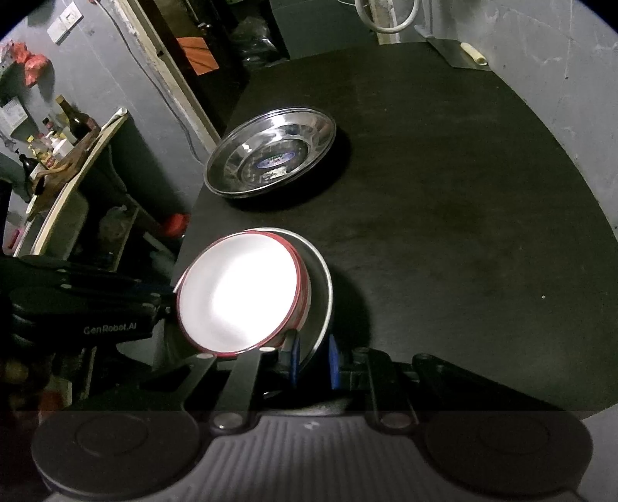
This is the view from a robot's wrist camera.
the point at (520, 290) z distance from camera (inches):
7.4
the point at (337, 24) z distance from camera (inches):
34.5
the point at (90, 122) z distance from camera (inches):
31.2
the point at (424, 118) z distance from camera (inches):
12.5
the point at (364, 94) z distance from camera (inches):
14.9
the point at (155, 124) z distance from camera (inches):
35.3
